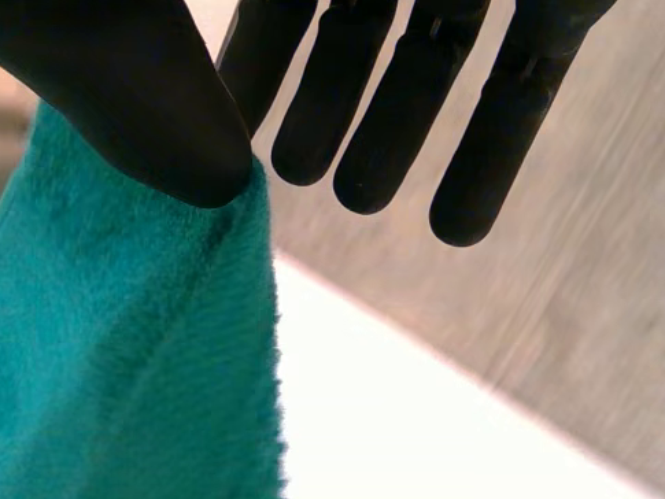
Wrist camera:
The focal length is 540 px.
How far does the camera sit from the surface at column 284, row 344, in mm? 447
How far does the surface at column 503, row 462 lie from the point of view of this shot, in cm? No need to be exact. 42
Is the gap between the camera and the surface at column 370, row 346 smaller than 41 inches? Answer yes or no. yes
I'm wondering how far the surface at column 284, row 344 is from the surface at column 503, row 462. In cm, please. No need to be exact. 19
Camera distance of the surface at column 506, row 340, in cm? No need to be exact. 62
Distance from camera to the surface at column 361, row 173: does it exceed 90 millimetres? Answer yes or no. yes
